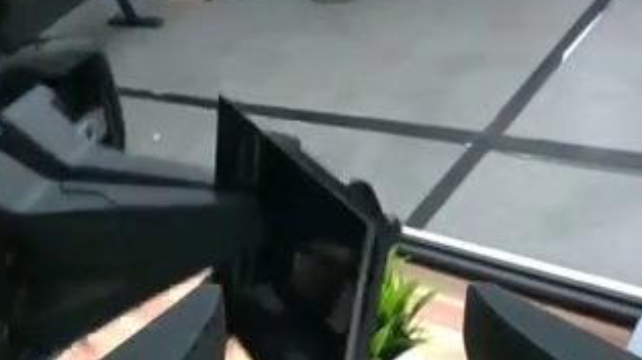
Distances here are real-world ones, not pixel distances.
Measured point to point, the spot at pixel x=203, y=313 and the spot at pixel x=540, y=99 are 2.3 meters apart.
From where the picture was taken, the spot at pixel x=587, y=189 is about 1.9 meters away.
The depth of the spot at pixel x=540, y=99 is 2.3 meters.
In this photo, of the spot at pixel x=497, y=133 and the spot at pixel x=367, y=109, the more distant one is the spot at pixel x=367, y=109.
